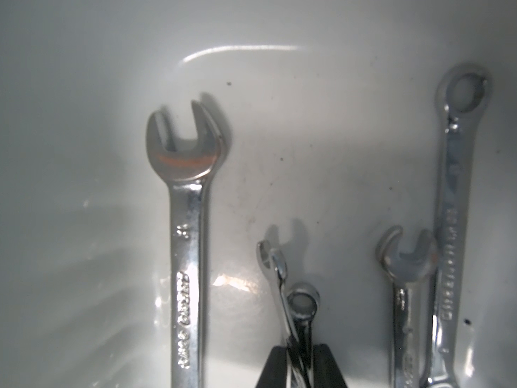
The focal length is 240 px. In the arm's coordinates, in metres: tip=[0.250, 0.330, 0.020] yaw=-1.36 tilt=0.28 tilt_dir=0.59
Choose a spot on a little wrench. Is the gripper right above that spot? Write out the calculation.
Little wrench: at (409, 268)
Going straight down, the gripper lands at: (293, 353)
Error right in the image ≈ 0.042 m
Error up in the image ≈ 0.035 m
Image right, in the arm's axes = (cos(yaw), sin(yaw)) = (cos(-1.36), sin(-1.36)) = (0.209, -0.978)
Image up, in the arm's axes = (-sin(yaw), cos(yaw)) = (0.978, 0.209)
Move = error right × image right + error up × image up = 0.042 × (0.209, -0.978) + 0.035 × (0.978, 0.209) = (0.043, -0.034) m
Target = tip + move = (0.250, 0.330) + (0.043, -0.034) = (0.293, 0.296) m
Length of the move = √(0.043² + (-0.034)²) = 0.055 m
Lined up (within 0.02 m)? 0.055 ≥ 0.02, so no
